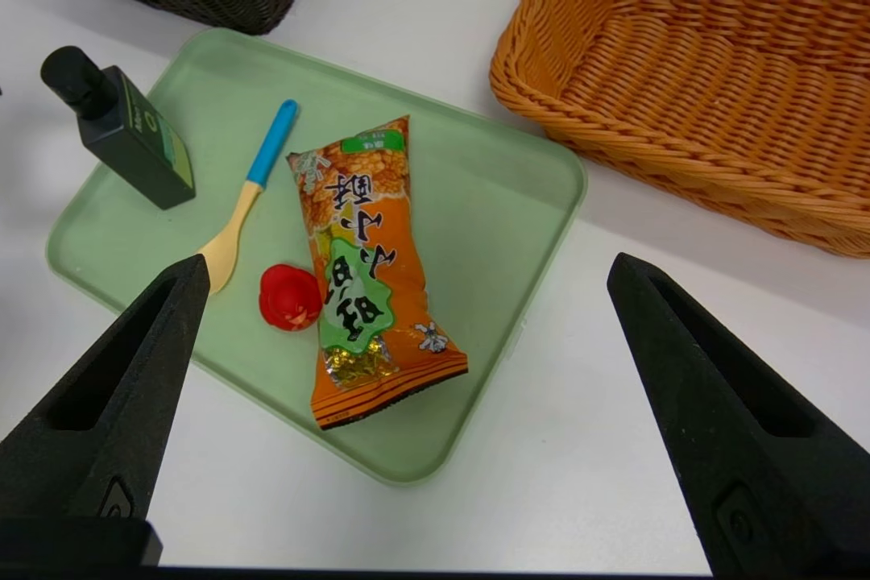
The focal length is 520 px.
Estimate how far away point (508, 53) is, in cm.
32.8
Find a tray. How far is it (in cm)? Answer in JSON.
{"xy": [499, 182], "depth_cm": 39.1}
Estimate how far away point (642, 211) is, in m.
0.365
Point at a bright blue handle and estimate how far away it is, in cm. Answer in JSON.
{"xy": [280, 127], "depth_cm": 42.7}
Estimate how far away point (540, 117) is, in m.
0.308
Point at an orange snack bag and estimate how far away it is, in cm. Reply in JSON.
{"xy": [387, 353], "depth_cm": 31.9}
